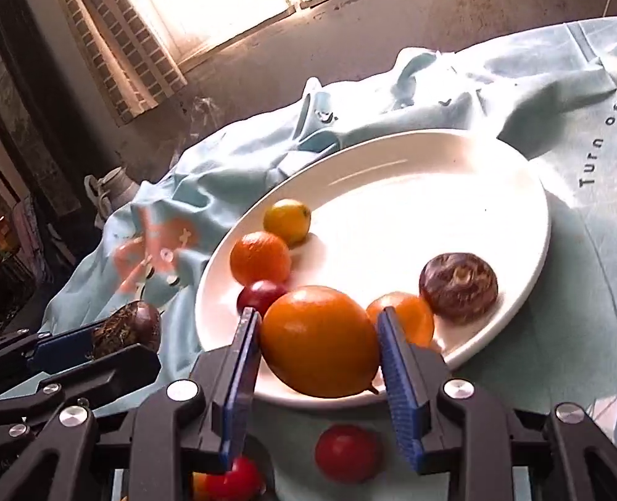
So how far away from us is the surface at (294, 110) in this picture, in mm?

602 millimetres.

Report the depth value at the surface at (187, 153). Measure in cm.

71.1 centimetres.

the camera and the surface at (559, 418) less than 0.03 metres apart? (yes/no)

No.

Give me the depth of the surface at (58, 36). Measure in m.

1.153 metres.

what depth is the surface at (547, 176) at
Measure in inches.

9.3 inches.

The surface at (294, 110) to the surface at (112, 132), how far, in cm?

120.9 centimetres.

